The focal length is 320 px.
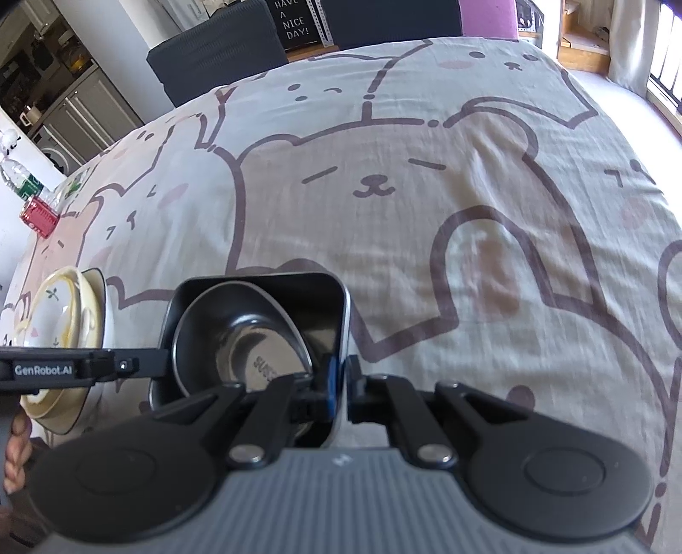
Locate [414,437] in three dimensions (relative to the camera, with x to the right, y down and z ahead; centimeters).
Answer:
(1.6, 3.2, 6.2)

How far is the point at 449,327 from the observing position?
19.9 centimetres

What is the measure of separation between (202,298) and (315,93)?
325 millimetres

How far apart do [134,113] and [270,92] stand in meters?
2.261

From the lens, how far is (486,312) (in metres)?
0.196

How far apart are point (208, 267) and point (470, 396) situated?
0.843 ft

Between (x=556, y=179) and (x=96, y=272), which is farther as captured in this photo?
(x=96, y=272)

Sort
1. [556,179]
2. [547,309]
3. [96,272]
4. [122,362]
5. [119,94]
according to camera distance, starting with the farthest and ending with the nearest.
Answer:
[119,94] → [96,272] → [556,179] → [547,309] → [122,362]

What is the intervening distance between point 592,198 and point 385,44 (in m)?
0.400

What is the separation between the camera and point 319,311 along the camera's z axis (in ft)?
0.642

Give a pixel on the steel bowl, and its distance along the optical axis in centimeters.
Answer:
(239, 341), 20.0 centimeters

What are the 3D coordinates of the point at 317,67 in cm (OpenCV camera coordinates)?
(-3.6, -34.2, 40.1)

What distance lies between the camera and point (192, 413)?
0.072m

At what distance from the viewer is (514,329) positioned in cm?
18.6

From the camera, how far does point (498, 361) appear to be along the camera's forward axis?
18.1cm

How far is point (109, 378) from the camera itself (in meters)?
0.143

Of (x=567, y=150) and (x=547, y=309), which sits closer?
(x=547, y=309)

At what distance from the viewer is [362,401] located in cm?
9.4
